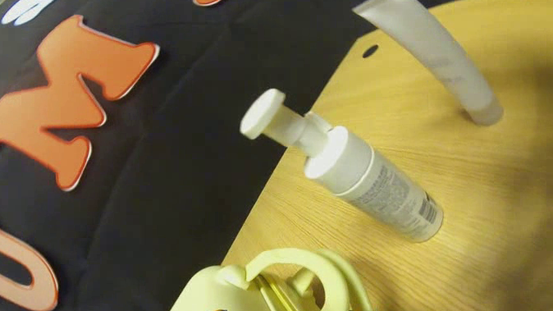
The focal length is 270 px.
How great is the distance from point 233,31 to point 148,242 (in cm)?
59.8

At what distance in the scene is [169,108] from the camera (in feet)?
1.839

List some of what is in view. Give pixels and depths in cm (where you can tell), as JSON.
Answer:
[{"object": "wooden table", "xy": [538, 221]}, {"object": "white pump bottle", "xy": [371, 180], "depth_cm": 16.6}, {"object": "white tube", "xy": [431, 48], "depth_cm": 17.2}]

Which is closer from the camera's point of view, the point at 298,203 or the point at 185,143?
the point at 298,203

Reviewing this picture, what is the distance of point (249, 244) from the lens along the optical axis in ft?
1.717

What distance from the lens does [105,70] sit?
47.7 centimetres

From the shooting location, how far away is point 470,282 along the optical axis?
13.6 centimetres

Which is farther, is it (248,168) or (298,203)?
(248,168)

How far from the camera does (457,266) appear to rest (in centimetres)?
15.5

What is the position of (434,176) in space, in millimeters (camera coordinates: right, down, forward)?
(158, 16, 230)

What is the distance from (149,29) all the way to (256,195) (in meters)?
0.549

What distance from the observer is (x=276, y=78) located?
612 millimetres

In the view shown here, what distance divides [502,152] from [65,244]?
31.17 inches

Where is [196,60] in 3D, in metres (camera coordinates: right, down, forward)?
(-0.181, -0.258, 0.556)

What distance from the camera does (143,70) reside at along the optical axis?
0.519 meters

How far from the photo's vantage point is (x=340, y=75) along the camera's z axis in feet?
2.048

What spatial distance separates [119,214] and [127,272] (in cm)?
17.1

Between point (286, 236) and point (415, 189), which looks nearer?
point (415, 189)
